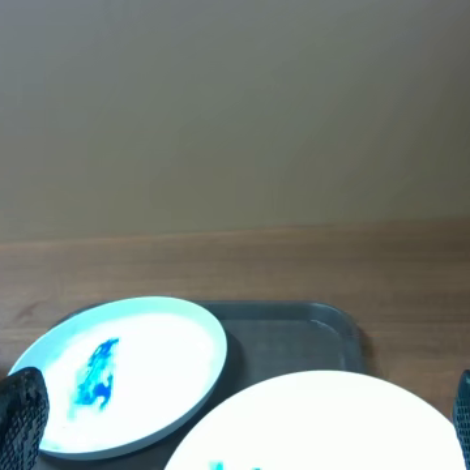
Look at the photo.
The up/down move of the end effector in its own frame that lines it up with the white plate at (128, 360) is 19.0 centimetres down.
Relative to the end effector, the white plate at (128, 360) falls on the left.
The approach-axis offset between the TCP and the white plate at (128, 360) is 22.5 centimetres.
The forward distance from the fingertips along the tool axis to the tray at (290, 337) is 24.9 centimetres.
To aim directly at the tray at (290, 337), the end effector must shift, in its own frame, down.
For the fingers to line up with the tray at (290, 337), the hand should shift 3.5 centimetres right.
